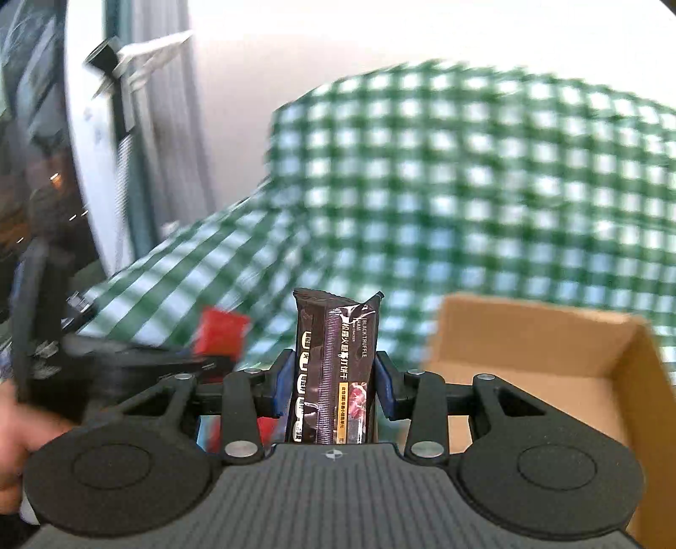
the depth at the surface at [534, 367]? Roughly 34.4 centimeters.
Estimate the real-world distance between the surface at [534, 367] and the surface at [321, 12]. Looks like 90.1 centimeters.
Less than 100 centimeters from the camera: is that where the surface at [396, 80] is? Yep.
